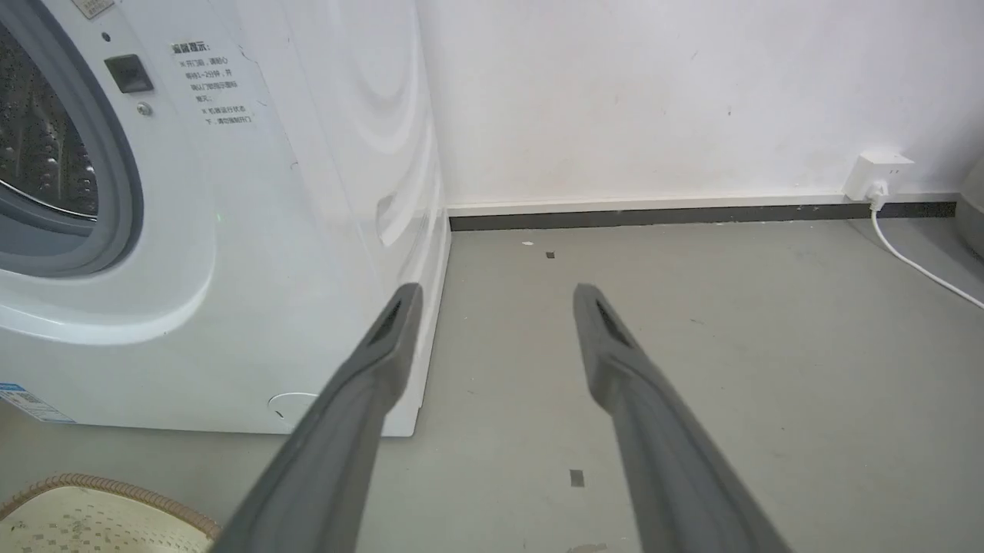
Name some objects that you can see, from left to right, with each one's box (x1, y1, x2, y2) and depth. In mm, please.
- white washing machine: [0, 0, 450, 435]; 293 mm
- white wall socket: [843, 151, 914, 201]; 725 mm
- white power plug: [844, 151, 984, 309]; 733 mm

